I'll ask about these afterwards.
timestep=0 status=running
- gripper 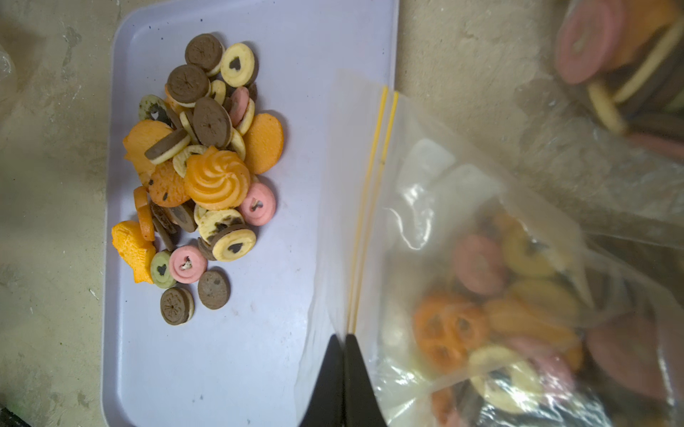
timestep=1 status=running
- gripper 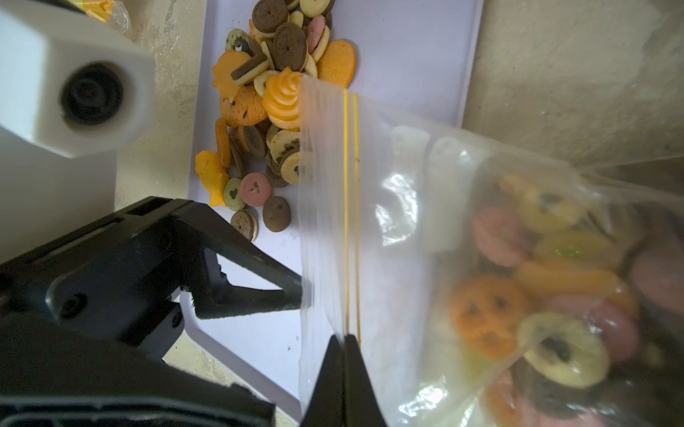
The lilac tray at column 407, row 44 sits 16.3 cm from the camera.
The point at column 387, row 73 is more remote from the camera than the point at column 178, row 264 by 3.6 cm.
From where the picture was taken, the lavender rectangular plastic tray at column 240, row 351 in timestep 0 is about 19.7 cm away.
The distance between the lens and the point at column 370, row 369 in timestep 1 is 16.8 cm.
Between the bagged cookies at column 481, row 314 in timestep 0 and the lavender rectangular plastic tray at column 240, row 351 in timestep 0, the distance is 18.1 cm.
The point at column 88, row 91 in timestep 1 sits 7.1 cm from the camera.
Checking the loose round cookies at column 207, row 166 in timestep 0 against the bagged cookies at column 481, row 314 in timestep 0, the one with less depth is the bagged cookies.
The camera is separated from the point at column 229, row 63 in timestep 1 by 20.3 cm.
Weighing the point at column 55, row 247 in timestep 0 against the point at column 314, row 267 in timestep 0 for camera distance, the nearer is the point at column 314, row 267 in timestep 0.
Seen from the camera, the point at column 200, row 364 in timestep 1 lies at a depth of 28.6 cm.
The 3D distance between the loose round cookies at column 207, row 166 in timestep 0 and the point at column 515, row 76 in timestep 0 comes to 19.3 cm.
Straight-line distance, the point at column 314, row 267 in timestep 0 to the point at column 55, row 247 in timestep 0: 34.2 cm.
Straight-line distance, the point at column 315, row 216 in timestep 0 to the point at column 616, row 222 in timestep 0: 16.8 cm.
